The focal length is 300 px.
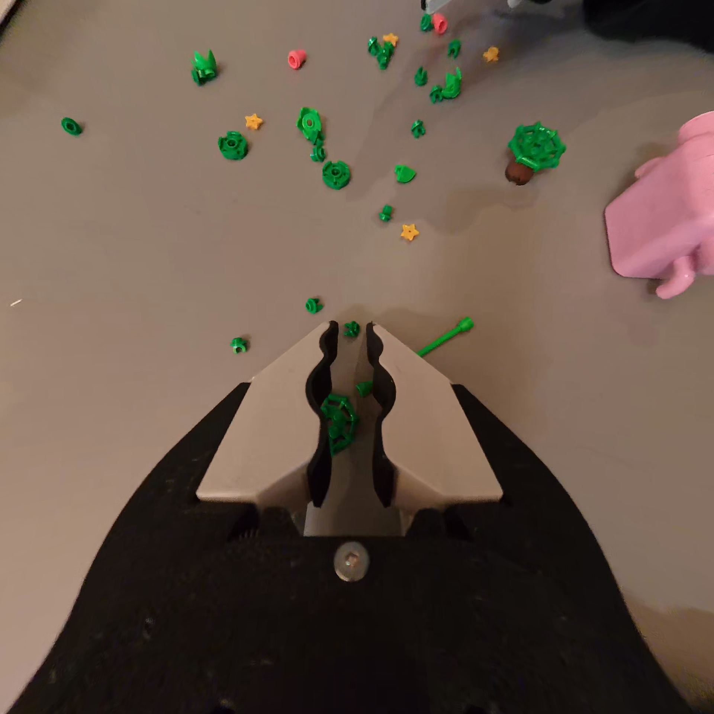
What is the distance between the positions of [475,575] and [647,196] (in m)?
0.199

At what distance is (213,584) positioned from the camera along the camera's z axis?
4.7 cm

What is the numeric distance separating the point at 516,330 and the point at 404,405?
10.5 cm

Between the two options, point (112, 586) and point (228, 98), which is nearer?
point (112, 586)

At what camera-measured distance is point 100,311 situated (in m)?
0.154

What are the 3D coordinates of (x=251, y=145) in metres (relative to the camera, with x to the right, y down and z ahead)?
(-0.063, -0.126, 0.178)

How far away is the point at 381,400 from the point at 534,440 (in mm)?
91

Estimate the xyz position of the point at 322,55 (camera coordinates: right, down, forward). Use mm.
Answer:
(-22, -196, 194)

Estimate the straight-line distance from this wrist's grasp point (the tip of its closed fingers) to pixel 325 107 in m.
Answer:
0.146

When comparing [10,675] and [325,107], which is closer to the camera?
[10,675]

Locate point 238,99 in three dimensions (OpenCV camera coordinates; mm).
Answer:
(-73, -159, 185)

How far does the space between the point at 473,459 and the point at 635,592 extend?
14.2cm

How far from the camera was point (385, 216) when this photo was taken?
166 mm

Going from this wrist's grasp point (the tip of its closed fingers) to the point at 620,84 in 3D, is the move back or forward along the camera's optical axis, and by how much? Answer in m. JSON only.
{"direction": "forward", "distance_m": 0.045}

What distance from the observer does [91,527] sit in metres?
0.133

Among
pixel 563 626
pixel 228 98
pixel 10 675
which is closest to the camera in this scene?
pixel 563 626

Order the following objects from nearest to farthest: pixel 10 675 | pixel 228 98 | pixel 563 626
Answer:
pixel 563 626 → pixel 10 675 → pixel 228 98

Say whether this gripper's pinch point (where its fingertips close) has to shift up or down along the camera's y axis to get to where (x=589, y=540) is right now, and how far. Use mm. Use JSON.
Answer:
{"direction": "down", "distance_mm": 49}

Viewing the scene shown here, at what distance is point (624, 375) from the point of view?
157 mm

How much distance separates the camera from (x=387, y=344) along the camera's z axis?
0.382 feet

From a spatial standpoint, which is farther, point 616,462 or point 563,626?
point 616,462

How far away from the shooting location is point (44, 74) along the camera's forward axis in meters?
0.183

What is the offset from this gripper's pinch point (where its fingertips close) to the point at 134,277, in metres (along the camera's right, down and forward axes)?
(-0.118, -0.028, 0.006)

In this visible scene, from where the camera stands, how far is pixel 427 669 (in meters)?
0.040

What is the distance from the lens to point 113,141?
17.5cm

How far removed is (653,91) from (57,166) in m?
0.374

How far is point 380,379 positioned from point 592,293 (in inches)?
5.59
